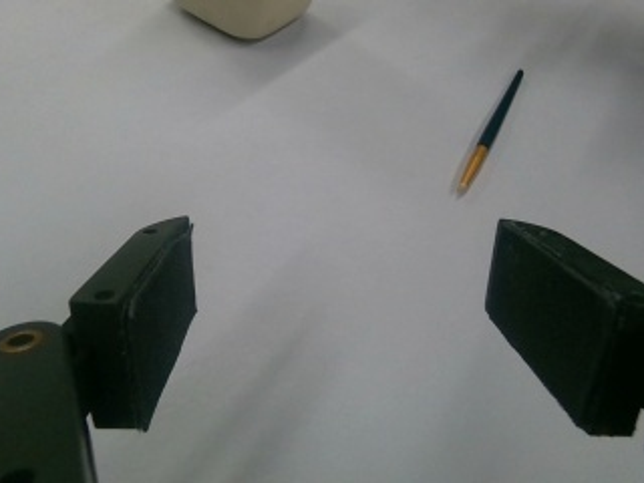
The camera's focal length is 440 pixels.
direct distance the spot at (492, 65)–the pencil at (494, 131):
3.4 in
the pencil at (494, 131) depth:
10.7 in
the spot at (564, 230) vs the spot at (204, 335) farther:
the spot at (564, 230)
closer one (the spot at (83, 367), the spot at (588, 445)):
the spot at (83, 367)
the spot at (345, 232) depth:
8.3 in
